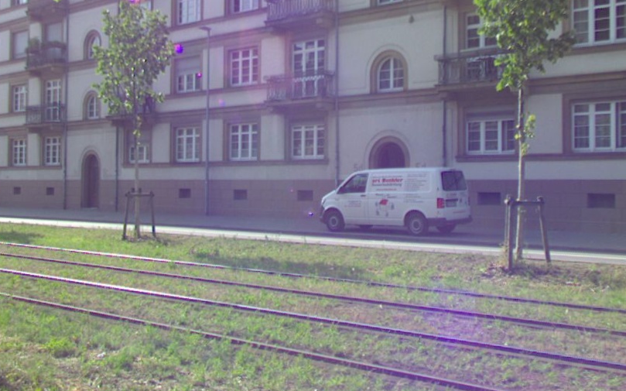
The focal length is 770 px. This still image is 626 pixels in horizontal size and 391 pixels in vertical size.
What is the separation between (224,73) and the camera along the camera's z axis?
1329 inches

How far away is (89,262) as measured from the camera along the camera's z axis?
17.7 meters

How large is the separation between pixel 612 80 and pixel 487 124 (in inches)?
169

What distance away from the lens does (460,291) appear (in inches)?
475

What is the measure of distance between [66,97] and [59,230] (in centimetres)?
885

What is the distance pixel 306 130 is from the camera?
3107 centimetres

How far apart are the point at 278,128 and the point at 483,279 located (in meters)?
19.7

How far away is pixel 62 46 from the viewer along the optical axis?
41941 millimetres

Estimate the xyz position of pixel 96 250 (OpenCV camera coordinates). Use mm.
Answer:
(-5811, 1424, 20443)

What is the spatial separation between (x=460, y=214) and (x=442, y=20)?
755 centimetres

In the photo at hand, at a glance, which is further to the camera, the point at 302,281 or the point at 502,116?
the point at 502,116

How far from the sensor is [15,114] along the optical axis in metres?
45.8

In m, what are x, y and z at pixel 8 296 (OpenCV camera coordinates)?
(-4.77, 1.55, 11.92)

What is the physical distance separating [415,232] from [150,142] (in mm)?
18349

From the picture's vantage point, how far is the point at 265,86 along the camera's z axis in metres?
32.2

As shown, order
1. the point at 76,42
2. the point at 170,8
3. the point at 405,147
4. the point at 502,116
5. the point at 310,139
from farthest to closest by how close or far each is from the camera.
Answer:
the point at 76,42 > the point at 170,8 > the point at 310,139 > the point at 405,147 > the point at 502,116

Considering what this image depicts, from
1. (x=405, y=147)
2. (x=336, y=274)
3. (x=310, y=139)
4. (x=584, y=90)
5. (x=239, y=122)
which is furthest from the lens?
(x=239, y=122)

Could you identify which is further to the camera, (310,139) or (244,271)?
(310,139)

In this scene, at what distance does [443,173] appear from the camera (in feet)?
88.3

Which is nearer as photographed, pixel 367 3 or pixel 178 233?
pixel 367 3

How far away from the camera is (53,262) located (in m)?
18.1

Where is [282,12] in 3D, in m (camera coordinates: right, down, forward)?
(-1.27, -7.37, 31.49)

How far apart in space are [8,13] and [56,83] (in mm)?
7897
